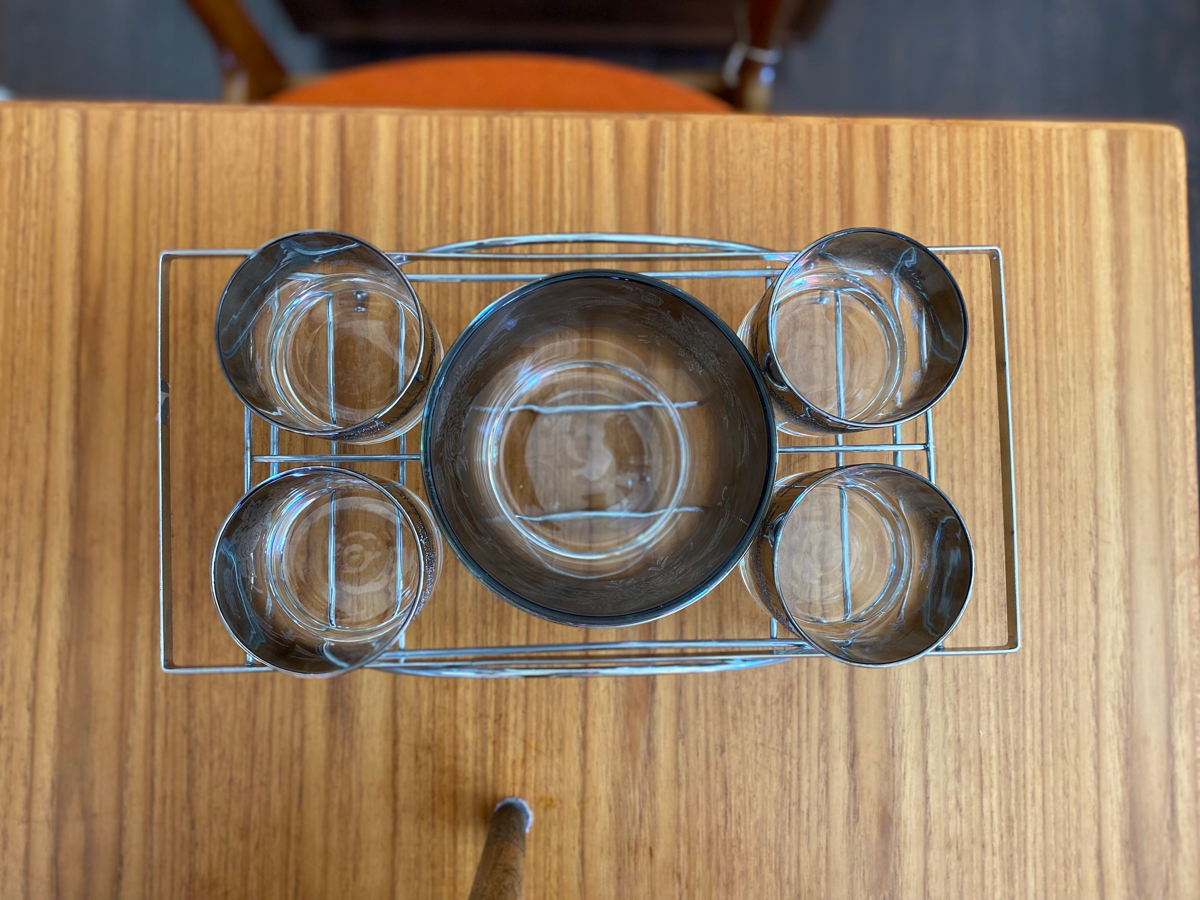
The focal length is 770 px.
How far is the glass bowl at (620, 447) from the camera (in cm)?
47.7
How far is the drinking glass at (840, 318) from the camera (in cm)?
46.6
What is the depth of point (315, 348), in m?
0.47
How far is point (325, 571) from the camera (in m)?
0.44
